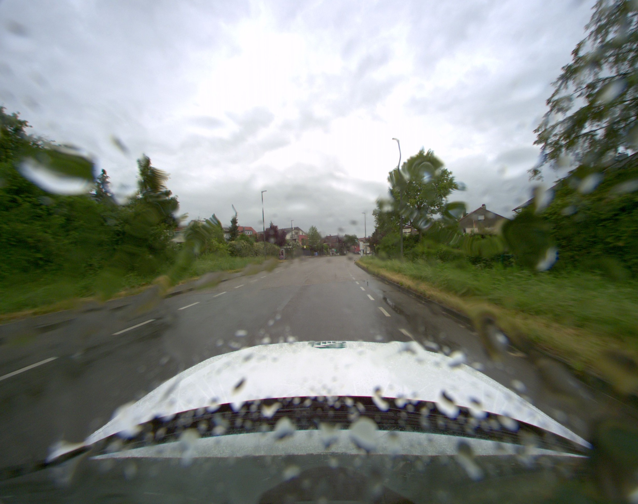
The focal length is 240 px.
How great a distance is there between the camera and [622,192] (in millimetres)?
6303

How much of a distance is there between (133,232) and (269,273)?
26.2 ft

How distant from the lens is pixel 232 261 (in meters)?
22.2

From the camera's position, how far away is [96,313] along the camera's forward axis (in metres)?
5.81

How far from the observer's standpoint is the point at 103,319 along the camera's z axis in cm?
562

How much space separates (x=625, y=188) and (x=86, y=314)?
45.7 ft

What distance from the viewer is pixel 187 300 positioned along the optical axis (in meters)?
7.85

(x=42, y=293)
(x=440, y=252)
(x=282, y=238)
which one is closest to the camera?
(x=42, y=293)

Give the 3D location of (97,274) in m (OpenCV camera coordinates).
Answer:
(-8.67, 0.90, 9.14)

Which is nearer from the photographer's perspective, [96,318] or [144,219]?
[96,318]

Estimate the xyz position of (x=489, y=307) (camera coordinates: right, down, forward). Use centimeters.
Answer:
(366, 123, 526)

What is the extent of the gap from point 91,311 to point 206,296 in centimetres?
308

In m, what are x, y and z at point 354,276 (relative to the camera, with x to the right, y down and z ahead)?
(1.97, 1.60, 15.18)

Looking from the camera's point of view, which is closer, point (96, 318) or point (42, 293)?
point (96, 318)

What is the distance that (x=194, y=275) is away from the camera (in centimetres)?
1416

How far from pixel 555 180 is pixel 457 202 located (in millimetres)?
18193

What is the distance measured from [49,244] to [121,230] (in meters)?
2.53

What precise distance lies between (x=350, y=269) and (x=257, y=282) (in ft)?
36.1

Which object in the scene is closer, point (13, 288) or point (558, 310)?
point (558, 310)

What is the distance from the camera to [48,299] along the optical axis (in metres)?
6.64

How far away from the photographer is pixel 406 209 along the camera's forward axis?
2402 centimetres

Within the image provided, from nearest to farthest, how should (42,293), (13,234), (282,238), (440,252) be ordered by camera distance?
(42,293) → (13,234) → (440,252) → (282,238)

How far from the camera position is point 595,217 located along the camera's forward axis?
267 inches
